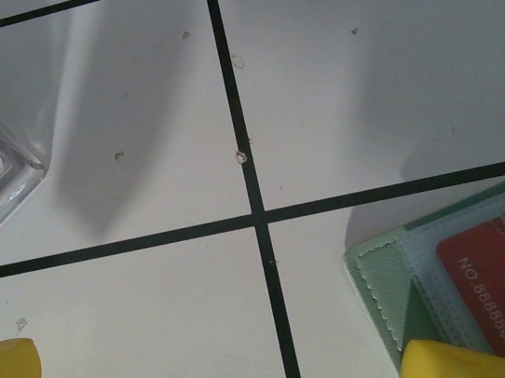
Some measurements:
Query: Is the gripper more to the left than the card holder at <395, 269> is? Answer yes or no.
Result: yes
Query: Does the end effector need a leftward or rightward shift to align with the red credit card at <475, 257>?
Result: Right, no doubt.
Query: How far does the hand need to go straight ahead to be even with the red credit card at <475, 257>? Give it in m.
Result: Still 0.014 metres.
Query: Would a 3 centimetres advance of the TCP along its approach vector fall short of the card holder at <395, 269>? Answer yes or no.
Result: no
